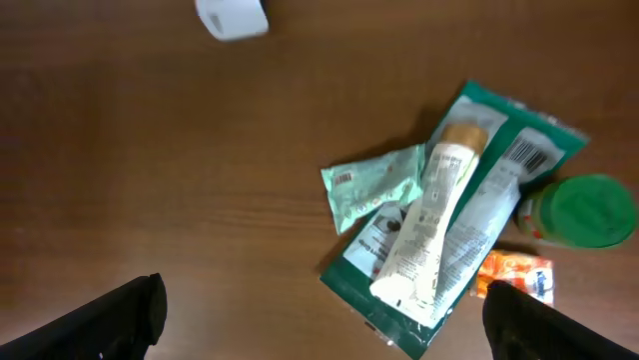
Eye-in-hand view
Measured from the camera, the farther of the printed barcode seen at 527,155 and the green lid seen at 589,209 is the printed barcode.
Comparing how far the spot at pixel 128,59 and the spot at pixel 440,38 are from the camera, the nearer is the spot at pixel 440,38.
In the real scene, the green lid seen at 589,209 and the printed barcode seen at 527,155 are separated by 8 centimeters, point to point.
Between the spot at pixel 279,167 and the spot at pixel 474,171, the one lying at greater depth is the spot at pixel 279,167.
